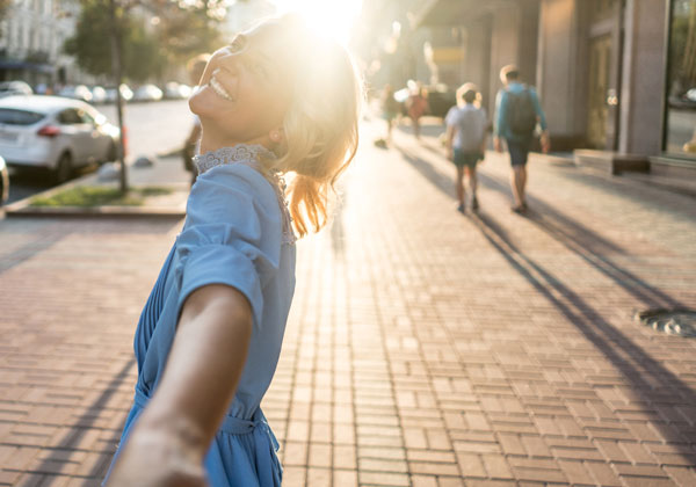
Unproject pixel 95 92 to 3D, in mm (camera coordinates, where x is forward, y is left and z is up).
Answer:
(57188, 19330, 11598)

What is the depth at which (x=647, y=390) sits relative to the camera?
4.27 m

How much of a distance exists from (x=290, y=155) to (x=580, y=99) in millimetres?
19610

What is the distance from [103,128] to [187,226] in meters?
17.4

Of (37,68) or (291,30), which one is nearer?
(291,30)

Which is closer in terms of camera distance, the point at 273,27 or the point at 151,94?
the point at 273,27

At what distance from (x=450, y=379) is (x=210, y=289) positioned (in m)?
3.57

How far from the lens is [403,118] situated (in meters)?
36.4

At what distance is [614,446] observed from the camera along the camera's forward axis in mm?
3566

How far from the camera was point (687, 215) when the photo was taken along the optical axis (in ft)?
34.1

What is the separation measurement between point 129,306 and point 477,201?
618 cm

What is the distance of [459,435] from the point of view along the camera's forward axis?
369 cm

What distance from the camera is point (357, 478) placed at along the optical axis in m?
3.27

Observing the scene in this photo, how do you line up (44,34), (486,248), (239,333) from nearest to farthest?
(239,333), (486,248), (44,34)

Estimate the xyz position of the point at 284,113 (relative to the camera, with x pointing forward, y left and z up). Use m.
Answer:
(1.48, 0.13, 0.26)

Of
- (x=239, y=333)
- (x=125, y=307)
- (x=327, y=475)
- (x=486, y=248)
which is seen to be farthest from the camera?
(x=486, y=248)

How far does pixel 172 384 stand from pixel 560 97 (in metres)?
20.5

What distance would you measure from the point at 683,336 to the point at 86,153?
546 inches

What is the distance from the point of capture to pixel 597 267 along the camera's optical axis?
7.32 metres

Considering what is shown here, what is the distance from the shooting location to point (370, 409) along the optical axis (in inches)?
157

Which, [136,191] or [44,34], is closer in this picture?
[136,191]

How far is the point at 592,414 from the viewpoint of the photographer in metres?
3.93

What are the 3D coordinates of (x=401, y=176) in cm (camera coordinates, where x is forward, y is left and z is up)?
(1499, -108, 134)
